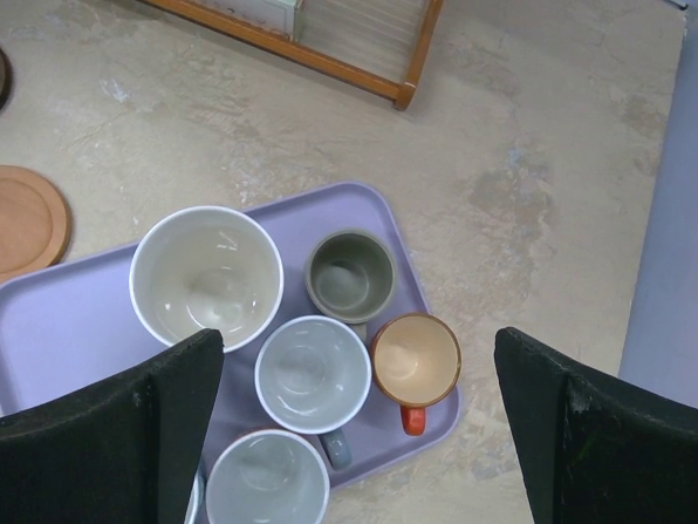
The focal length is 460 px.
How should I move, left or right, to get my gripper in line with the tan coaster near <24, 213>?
Left.
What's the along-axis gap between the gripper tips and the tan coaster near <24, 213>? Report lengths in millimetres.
~166 mm.
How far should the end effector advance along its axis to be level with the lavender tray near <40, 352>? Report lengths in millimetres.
~83 mm.
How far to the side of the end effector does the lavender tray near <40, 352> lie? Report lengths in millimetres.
224 mm left.
